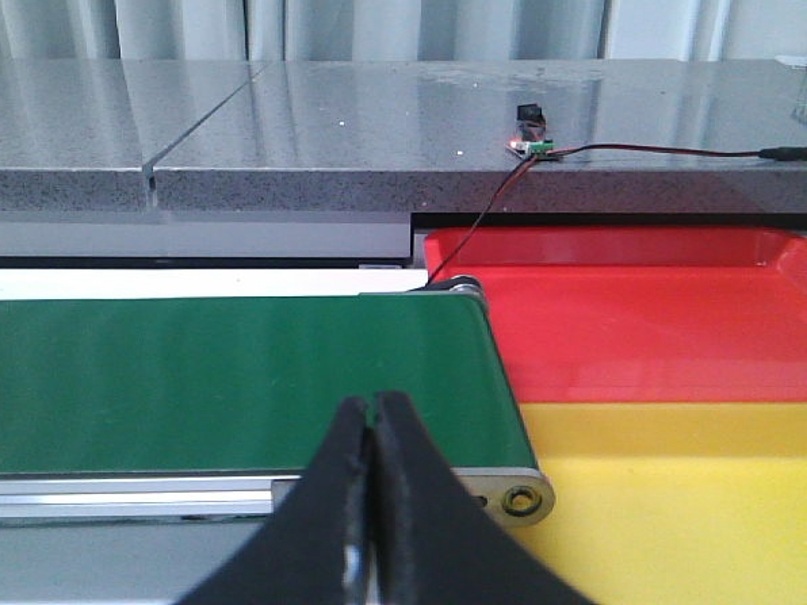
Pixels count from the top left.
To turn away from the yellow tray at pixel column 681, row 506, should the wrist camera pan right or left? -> Left.
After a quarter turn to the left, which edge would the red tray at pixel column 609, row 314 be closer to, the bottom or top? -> Top.
